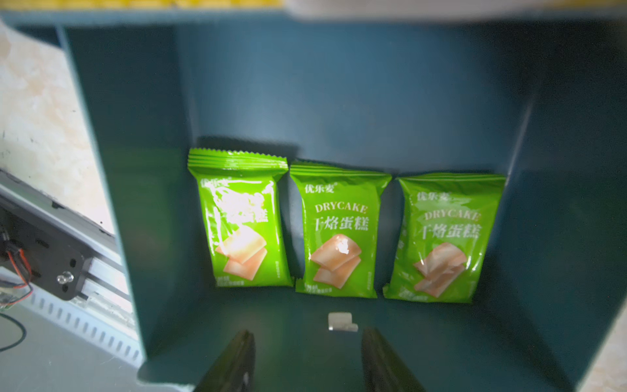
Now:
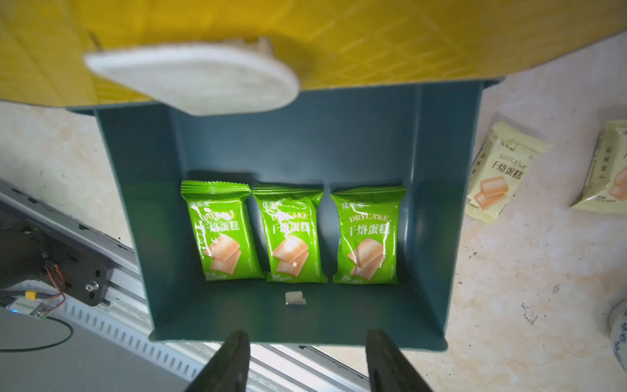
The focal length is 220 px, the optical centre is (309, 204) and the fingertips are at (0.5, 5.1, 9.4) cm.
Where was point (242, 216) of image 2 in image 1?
[273, 203]
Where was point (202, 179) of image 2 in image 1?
[219, 147]
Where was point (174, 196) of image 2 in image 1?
[179, 170]
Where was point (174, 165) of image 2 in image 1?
[181, 127]
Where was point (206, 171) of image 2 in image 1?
[225, 138]
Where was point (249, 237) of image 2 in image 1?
[279, 232]
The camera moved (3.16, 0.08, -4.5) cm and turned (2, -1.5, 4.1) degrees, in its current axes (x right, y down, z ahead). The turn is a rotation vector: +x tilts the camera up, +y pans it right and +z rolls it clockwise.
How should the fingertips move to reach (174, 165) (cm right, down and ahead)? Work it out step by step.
Same point in image 1: (181, 127)
Lens distortion: small, but non-square pixels can throw off triangulation
Depth ≈ 19.7 cm
Right of the camera ≈ -12.1 cm
Down from the camera ≈ -3.3 cm
From the fingertips = (right, down, depth) - fingertips = (-12.1, -3.3, 19.7) - (0.5, 5.1, 9.4) = (-12.6, -8.4, 10.3) cm
Between the fingers? no
